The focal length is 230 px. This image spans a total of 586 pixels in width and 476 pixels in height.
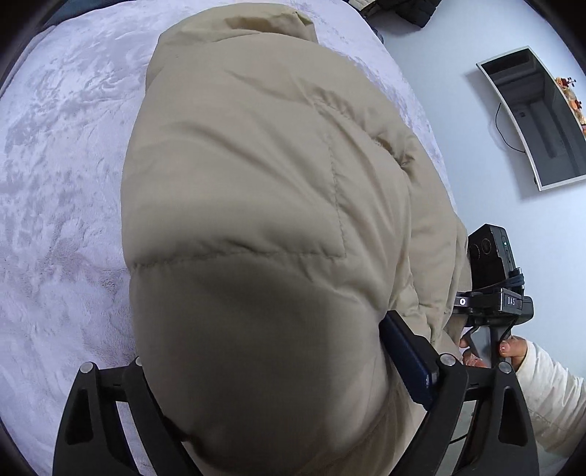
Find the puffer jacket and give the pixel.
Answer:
(256,183)

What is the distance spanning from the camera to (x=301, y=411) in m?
0.065

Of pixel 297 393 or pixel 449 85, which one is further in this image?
pixel 449 85

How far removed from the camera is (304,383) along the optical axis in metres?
0.067

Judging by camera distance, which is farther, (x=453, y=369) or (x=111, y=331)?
(x=111, y=331)

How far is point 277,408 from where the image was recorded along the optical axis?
0.205ft

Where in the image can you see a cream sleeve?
[549, 399]

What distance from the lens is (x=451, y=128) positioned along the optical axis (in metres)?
0.787

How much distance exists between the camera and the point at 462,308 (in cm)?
17.8

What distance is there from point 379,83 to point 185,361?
21.59 inches

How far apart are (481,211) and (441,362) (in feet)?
3.415

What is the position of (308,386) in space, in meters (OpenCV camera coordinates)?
(0.005, 0.046, 0.067)

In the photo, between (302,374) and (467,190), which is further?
(467,190)

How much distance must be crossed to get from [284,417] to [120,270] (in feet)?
0.440

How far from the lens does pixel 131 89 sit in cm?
13.4

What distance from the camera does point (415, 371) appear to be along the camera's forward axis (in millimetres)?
71

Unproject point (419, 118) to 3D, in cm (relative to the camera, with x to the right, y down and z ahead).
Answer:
(31.3, -32.8, 43.4)

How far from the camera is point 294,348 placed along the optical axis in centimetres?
6.9

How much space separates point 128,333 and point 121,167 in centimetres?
12.3
